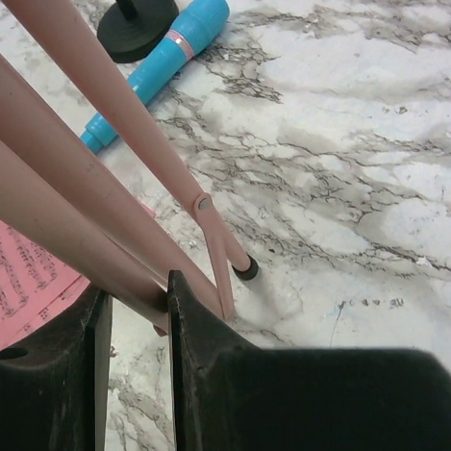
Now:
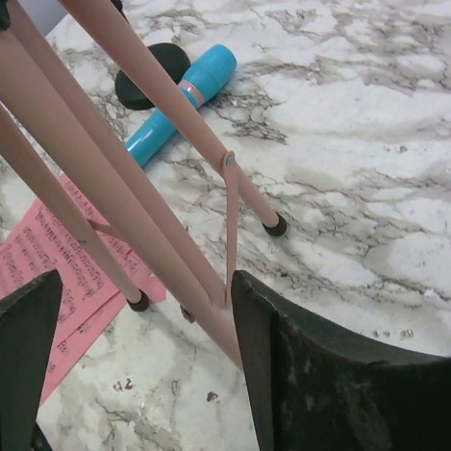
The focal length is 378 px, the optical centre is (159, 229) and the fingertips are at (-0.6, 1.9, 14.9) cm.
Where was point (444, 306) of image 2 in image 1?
[436, 274]
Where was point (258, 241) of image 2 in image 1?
[247, 206]
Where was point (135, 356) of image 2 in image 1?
[119, 324]
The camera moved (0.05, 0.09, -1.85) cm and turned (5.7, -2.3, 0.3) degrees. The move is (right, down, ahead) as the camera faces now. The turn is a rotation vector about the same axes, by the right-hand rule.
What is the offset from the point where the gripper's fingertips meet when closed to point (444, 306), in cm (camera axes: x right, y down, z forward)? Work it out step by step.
Same point in image 1: (436, 274)
Lens distortion: small
With the camera's turn undone = (436, 274) rotated by (-5.7, 2.3, -0.3) degrees = (465, 313)
Disparity in x = 465 - 444 = 21 px
Pixels from centre = 465 - 159 = 306 px
Depth = (focal length * move right - pixels from centre * move ahead) / disparity = (378 * 0.05 - 306 * (-1.85)) / 21 = (18.9 - (-566.1)) / 21 = 585 / 21 = 27.9 cm
Right of the camera: about 21.4 cm
Down from the camera: about 5.7 cm
From the fingertips = (right, down, depth) - fingertips = (21.4, 5.7, 27.9) - (-0.6, 1.9, 14.9) = (22.0, 3.8, 13.0) cm
Between the fingers? no
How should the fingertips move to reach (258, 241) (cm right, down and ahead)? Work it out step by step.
Same point in image 1: (247, 206)
Lens distortion: small
With the camera's turn undone = (247, 206) rotated by (-5.7, 2.3, -0.3) degrees = (263, 243)
Disparity in x = 263 - 258 = 5 px, too small to triangulate
Estimated depth: about 35.5 cm
Right of the camera = (x - centre x) * depth / focal length = (258 - 159) * 35.5 / 378 = 9.3 cm
Down from the camera = (y - centre y) * depth / focal length = (241 - 229) * 35.5 / 378 = 1.1 cm
From the fingertips = (right, down, depth) - fingertips = (9.3, 1.1, 35.5) - (-0.6, 1.9, 14.9) = (9.9, -0.8, 20.6) cm
Between the fingers? no
